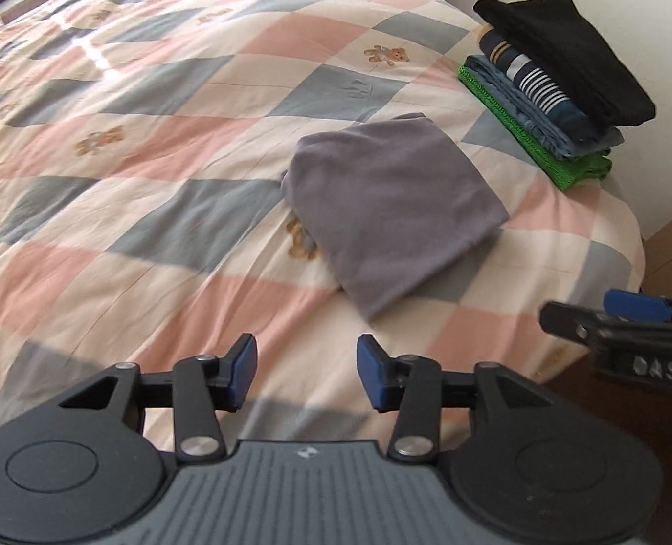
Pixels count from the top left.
**Question:** i need the depth for the surface at column 576, row 203
No need to be exact. Use a full sentence.
**Answer:** Looking through the camera, the surface at column 576, row 203 is about 461 mm away.

**Question:** Relative to the camera, is the surface at column 125, row 147 nearer than the surface at column 395, row 31? Yes or no?
**Answer:** yes

**Question:** Quick one: depth of the surface at column 468, row 0? No need to be exact. Use a full sentence.
**Answer:** In this image, the depth of the surface at column 468, row 0 is roughly 1373 mm.

**Question:** Give me the depth of the bed seen at column 128, row 147. No need to be exact. Use a full sentence.
**Answer:** The estimated depth of the bed seen at column 128, row 147 from the camera is 434 mm.

